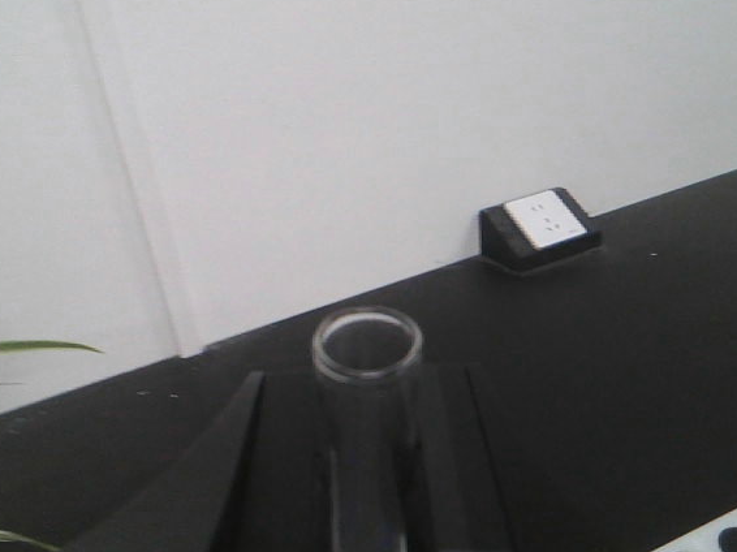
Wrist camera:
Question: Please report the distance between the lens and pixel (621, 293). Report lengths in centimeters. Round it.
Answer: ~80 centimeters.

Question: Looking at this photo, is pixel (353, 203) or pixel (142, 34) farther from where the picture was taken?
Answer: Pixel (353, 203).

Question: how far away is pixel (383, 201) from the camera in this shot
Report lengths in centimeters. Round it.
Answer: ~85 centimeters.

Question: For this image, is pixel (264, 361) less than 46 centimeters away from the camera? Write 1 for yes and 0 for no.
Answer: 0

Question: What's the camera depth reading for pixel (460, 199)? Report lengths in centimeters. Round it.
Answer: ~90 centimeters.

Question: Distance of pixel (311, 169) from the lens? Report lengths in centimeters. Round it.
Answer: ~78 centimeters.

